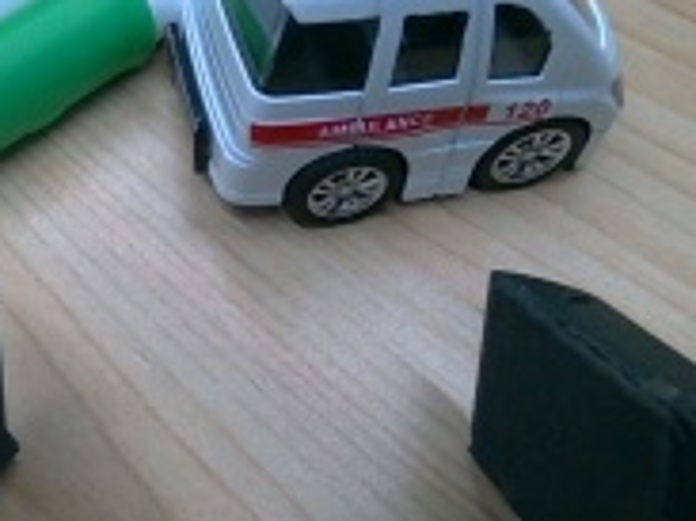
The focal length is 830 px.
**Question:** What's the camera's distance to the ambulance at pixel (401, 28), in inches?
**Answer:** 4.0 in

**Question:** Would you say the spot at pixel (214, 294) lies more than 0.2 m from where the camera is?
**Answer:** no

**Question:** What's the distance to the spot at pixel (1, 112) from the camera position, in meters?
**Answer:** 0.111 m

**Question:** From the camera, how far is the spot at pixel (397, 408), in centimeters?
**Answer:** 11.2 cm

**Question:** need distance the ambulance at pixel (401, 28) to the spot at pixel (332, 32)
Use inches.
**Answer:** 0.3 in

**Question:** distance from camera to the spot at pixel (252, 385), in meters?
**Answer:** 0.109 m

